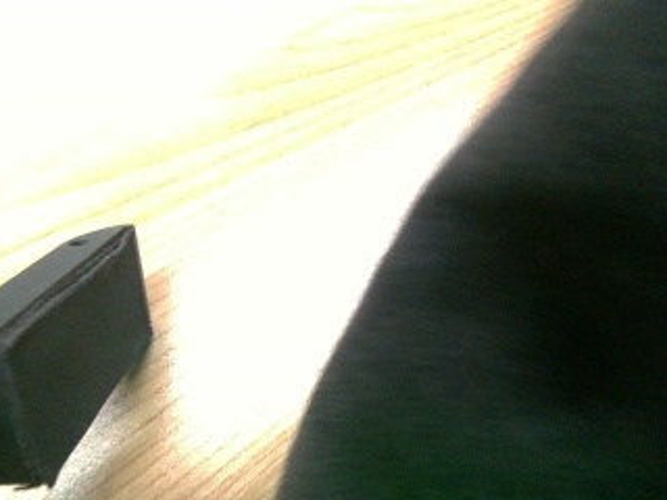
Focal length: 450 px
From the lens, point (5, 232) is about 10 centimetres away.
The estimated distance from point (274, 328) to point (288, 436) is 2 centimetres.
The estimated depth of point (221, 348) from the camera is 10 centimetres.
